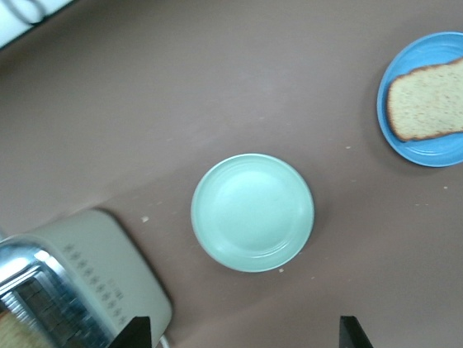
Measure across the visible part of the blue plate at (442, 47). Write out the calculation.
Physical size ≈ 19.9 cm
Edge pixels: (443, 32), (443, 166)
Size in the image = 166 − 32 = 134 px
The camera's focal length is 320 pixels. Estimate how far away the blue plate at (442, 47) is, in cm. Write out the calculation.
Depth = focal length × physical size / size in the image = 320 × 19.9 / 134 = 47.5 cm
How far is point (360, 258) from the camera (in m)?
0.56
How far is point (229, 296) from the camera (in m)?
0.58
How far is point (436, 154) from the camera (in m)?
0.51
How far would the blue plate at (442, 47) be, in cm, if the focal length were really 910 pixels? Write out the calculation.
Depth = focal length × physical size / size in the image = 910 × 19.9 / 134 = 135.1 cm
